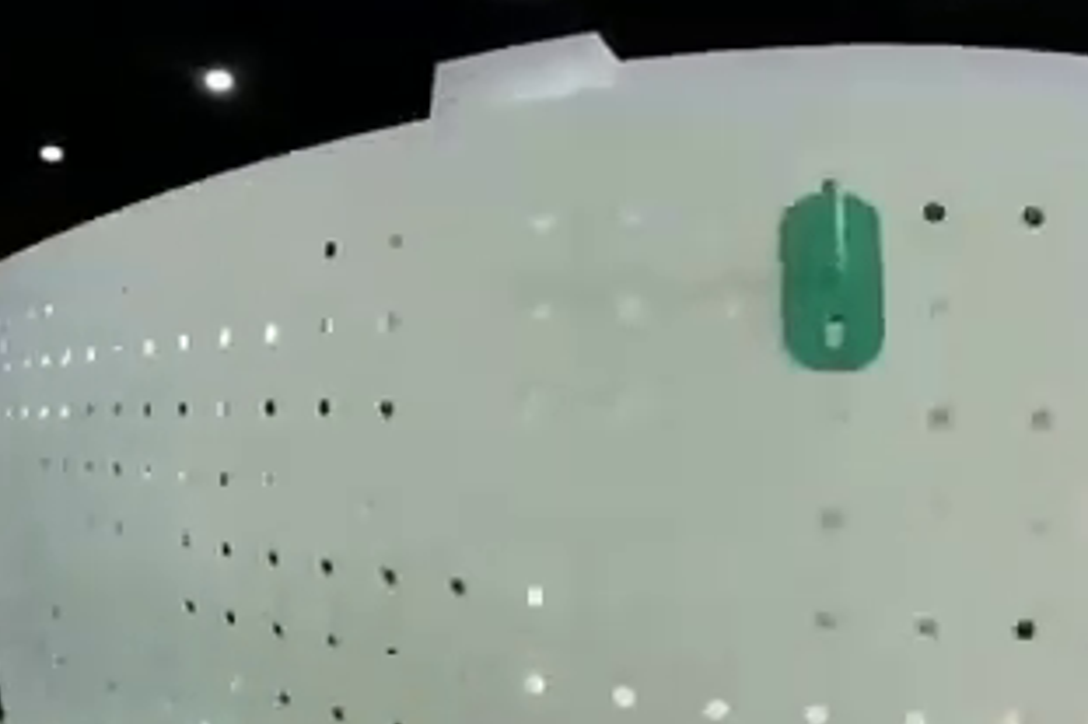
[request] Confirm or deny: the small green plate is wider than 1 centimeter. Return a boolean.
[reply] True
